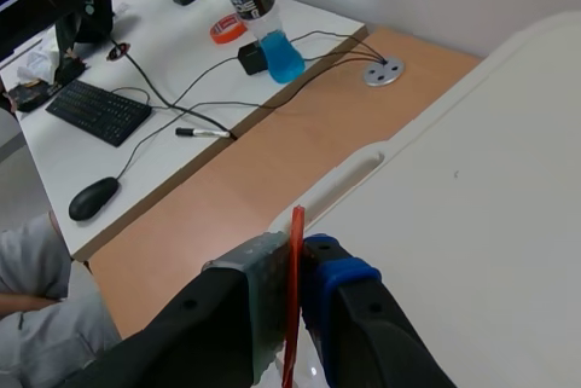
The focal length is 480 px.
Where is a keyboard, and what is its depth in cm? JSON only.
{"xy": [99, 111], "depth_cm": 105.2}
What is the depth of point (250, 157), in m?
0.808
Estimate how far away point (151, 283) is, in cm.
71.4
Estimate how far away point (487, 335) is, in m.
0.272
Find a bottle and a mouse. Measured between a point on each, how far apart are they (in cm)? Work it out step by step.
Bottle: at (265, 25), depth ≈ 82.1 cm
Mouse: at (94, 198), depth ≈ 85.0 cm
Gap across the image ≈ 43.3 cm
Depth gap = 85.0 − 82.1 = 2.9 cm
Distance = √(gap across the image² + depth gap²) = √(43.3² + 2.9²) = 43.4 cm
